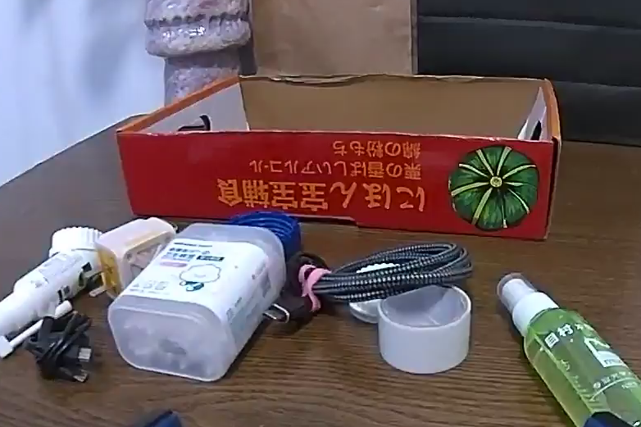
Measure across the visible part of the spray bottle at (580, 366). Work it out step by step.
Actual size: about 3.1 cm
Edge pixels: (552, 392), (606, 343)
Size in pixels = sqrt((606 - 552)^2 + (392 - 343)^2) = 73 px
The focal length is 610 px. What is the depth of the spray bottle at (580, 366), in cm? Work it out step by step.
Depth = focal length * actual size / size in pixels = 610 * 3.1 / 73 = 25.9 cm
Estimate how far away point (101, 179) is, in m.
0.567
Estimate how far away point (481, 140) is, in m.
0.378
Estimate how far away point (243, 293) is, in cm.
28.6
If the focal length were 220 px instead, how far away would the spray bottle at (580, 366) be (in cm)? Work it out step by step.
Depth = focal length * actual size / size in pixels = 220 * 3.1 / 73 = 9.3 cm
